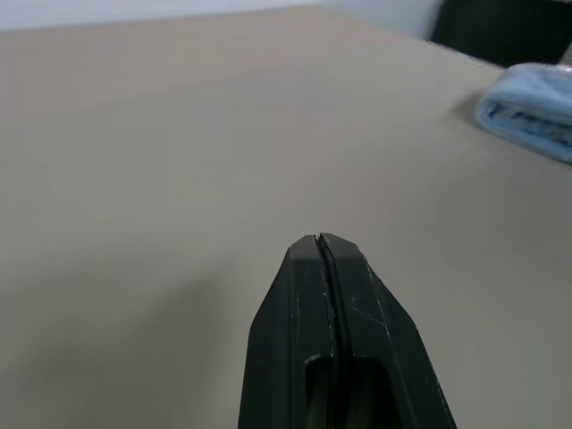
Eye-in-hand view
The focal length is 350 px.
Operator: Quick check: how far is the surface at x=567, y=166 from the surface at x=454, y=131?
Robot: ~109 mm
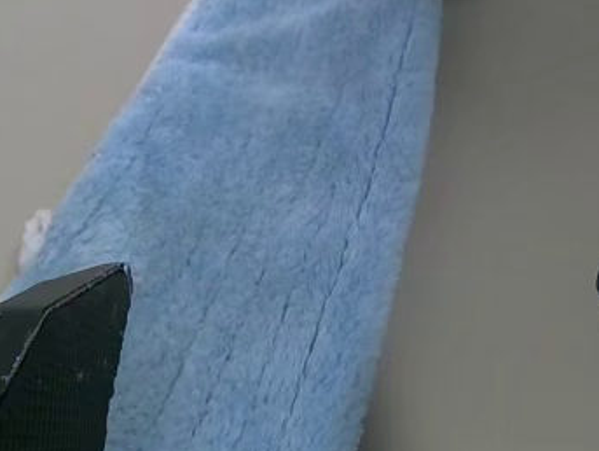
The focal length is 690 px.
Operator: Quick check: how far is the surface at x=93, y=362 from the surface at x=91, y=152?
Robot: ~134 mm
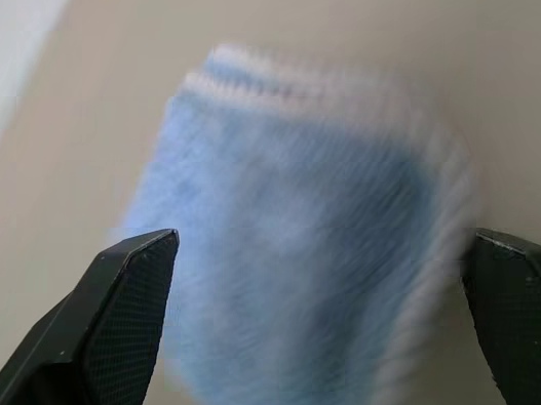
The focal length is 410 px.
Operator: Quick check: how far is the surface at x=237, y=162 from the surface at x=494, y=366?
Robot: ~87 mm
